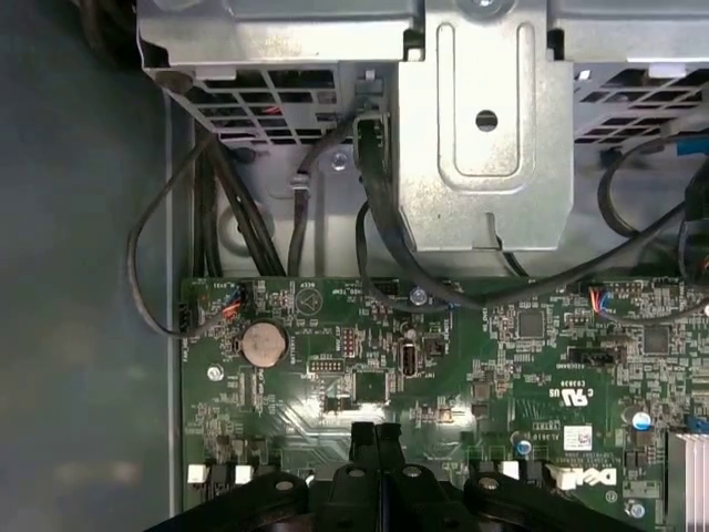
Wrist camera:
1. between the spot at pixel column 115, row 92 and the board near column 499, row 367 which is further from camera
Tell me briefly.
The board near column 499, row 367.
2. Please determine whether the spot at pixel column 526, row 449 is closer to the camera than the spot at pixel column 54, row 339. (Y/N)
N
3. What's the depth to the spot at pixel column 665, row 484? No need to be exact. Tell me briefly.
The depth is 202 mm.
